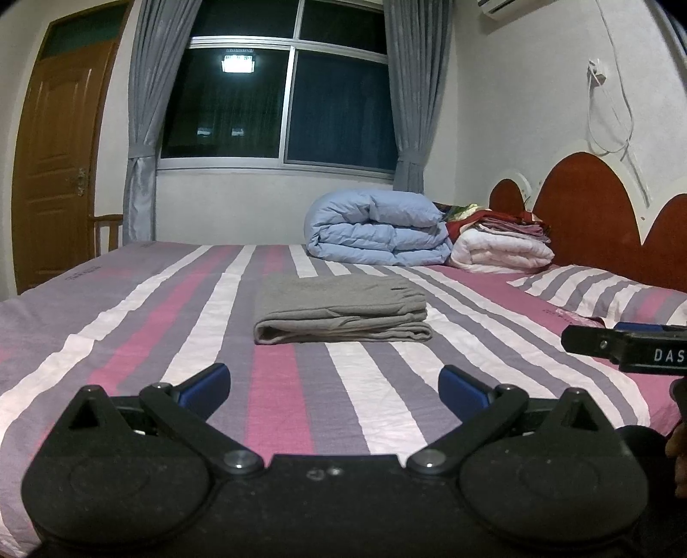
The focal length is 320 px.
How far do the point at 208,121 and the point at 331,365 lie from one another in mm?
1920

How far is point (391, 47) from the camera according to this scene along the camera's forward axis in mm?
1686

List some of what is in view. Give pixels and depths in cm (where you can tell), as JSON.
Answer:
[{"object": "folded blue duvet", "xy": [378, 230], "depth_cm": 111.3}, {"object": "wooden door", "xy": [52, 163]}, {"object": "red headboard", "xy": [588, 206], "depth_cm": 96.8}, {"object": "striped pillow", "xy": [601, 292], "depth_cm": 67.0}, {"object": "striped bed", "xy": [129, 326], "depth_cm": 43.7}, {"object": "grey pants", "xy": [341, 311], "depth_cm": 45.6}]

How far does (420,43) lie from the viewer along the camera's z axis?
169.4 centimetres

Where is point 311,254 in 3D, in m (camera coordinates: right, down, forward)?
(-0.090, -0.136, 1.166)

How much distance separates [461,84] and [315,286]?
86.71 inches

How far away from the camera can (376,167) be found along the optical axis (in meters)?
2.015

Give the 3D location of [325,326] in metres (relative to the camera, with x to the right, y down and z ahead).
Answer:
(-0.014, 0.047, 0.438)

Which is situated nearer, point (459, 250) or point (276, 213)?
point (459, 250)

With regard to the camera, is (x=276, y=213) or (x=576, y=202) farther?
(x=276, y=213)

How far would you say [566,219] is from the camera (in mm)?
1100

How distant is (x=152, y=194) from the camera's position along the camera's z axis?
5.195 ft

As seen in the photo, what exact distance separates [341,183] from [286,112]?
596 millimetres

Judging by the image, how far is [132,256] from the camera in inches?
38.96

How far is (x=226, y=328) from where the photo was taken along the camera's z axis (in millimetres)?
469

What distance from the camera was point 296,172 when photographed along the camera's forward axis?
1.864 meters

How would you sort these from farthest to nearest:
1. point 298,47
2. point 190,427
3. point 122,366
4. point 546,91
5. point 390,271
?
point 298,47 → point 546,91 → point 390,271 → point 122,366 → point 190,427

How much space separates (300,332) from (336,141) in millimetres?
1800
